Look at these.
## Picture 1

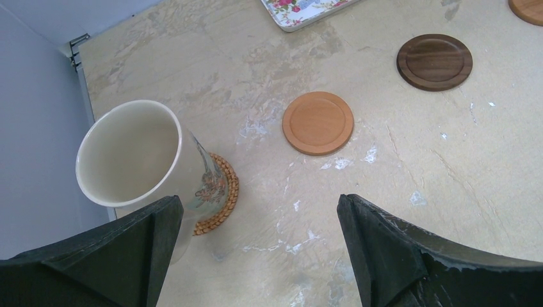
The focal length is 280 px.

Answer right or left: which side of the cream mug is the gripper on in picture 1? Right
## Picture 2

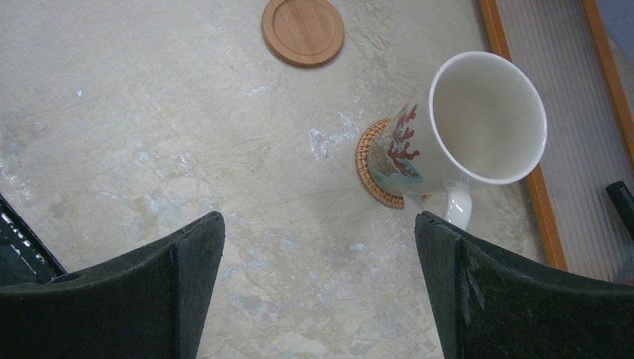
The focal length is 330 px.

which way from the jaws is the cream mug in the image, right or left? Right
